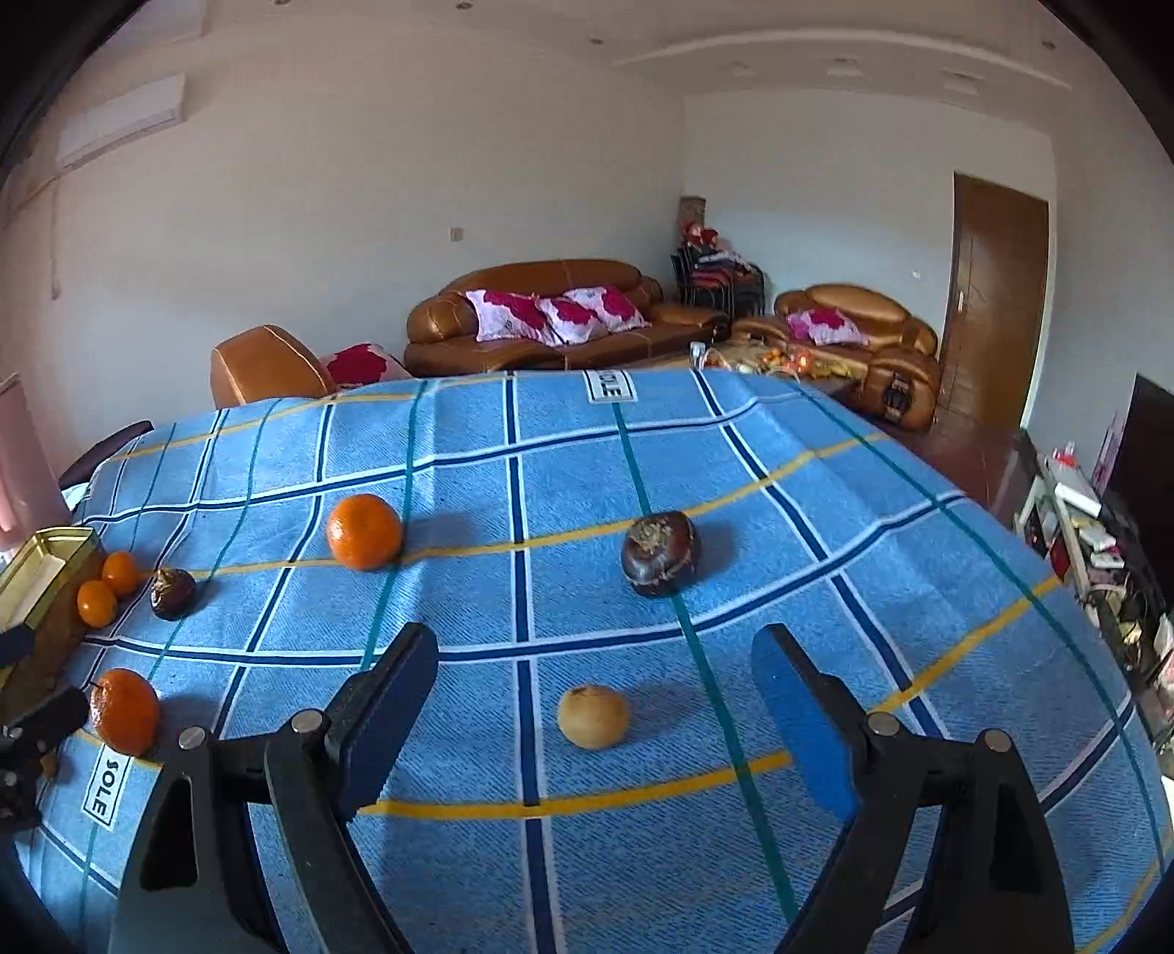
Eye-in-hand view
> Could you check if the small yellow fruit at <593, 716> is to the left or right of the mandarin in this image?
Right.
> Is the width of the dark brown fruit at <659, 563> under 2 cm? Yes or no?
No.
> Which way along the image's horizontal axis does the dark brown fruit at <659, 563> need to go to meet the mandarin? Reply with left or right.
Left.
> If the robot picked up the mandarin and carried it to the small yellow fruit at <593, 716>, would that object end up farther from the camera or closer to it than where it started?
Closer.
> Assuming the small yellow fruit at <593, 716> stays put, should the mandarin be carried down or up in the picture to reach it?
Down.
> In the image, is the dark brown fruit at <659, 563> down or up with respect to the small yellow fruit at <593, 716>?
Up.
